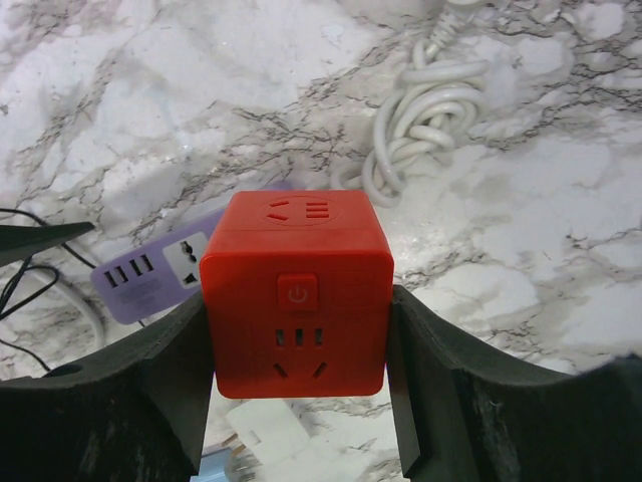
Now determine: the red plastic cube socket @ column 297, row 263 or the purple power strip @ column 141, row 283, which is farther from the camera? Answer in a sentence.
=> Of the red plastic cube socket @ column 297, row 263 and the purple power strip @ column 141, row 283, the one sitting further away is the purple power strip.
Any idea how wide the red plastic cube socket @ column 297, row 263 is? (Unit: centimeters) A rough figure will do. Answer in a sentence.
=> The width of the red plastic cube socket @ column 297, row 263 is 6 cm.
